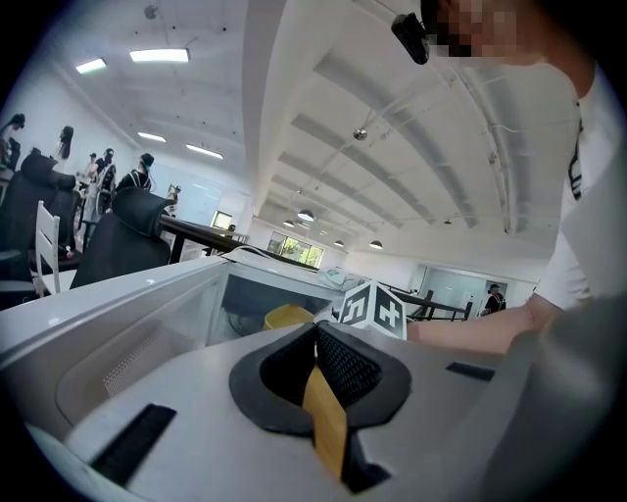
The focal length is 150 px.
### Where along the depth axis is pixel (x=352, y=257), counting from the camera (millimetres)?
Depth: 6598 mm.

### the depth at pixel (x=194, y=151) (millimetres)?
I'd say 3370 mm.

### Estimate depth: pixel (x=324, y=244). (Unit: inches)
Around 249.3 in.

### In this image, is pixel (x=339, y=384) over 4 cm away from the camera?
yes

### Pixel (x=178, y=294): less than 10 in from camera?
yes

